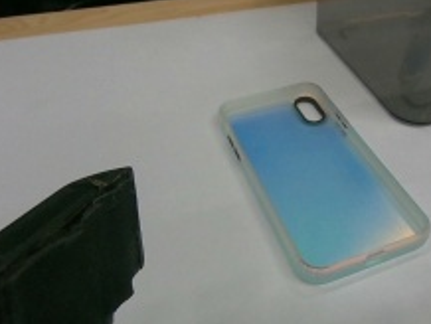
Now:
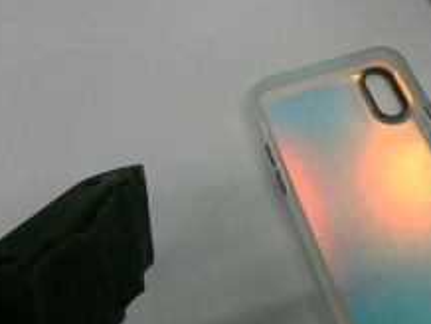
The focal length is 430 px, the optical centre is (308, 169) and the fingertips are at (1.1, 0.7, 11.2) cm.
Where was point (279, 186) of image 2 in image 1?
[236, 158]
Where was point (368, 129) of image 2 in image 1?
[298, 128]
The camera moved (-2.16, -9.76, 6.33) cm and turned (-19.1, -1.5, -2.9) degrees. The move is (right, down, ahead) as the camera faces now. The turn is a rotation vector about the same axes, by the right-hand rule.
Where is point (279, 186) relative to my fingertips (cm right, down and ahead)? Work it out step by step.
Match in image 1: (236, 158)
Lens distortion: small
With the camera's turn undone = (236, 158) rotated by (19.1, 1.5, 2.9) degrees = (248, 4)
Disparity in y = 4 − 186 = -182 px
Pixels from centre = 4 − 169 = -165 px
Depth = (focal length × move down − pixels from centre × move ahead) ÷ disparity = (430 × (-9.76) − (-165) × 6.33) ÷ (-182) = (-4196.8 − (-1044.45)) ÷ (-182) = -3152.35 ÷ (-182) = 17.3 cm
Right of the camera = (x − centre x) × depth ÷ focal length = (279 − 308) × 17.3 ÷ 430 = -1.2 cm
Down from the camera = (y − centre y) × depth ÷ focal length = (186 − 169) × 17.3 ÷ 430 = 0.7 cm
Offset = (right, down, depth) − fingertips = (-1.2, 0.7, 17.3) − (1.1, 0.7, 11.2) = (-2.3, 0.0, 6.1) cm
Between the fingers? no
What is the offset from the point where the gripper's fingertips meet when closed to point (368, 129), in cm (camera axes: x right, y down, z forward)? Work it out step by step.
Match in image 1: (298, 128)
Lens distortion: small
With the camera's turn undone = (298, 128) rotated by (19.1, 1.5, 2.9) degrees = (315, -28)
Disparity in y = -28 − 129 = -157 px
Pixels from centre = -28 − 169 = -197 px
Depth = (focal length × move down − pixels from centre × move ahead) ÷ disparity = (430 × (-9.76) − (-197) × 6.33) ÷ (-157) = (-4196.8 − (-1247.01)) ÷ (-157) = -2949.79 ÷ (-157) = 18.8 cm
Right of the camera = (x − centre x) × depth ÷ focal length = (368 − 308) × 18.8 ÷ 430 = 2.6 cm
Down from the camera = (y − centre y) × depth ÷ focal length = (129 − 169) × 18.8 ÷ 430 = -1.7 cm
Offset = (right, down, depth) − fingertips = (2.6, -1.7, 18.8) − (1.1, 0.7, 11.2) = (1.5, -2.4, 7.6) cm
Between the fingers? no
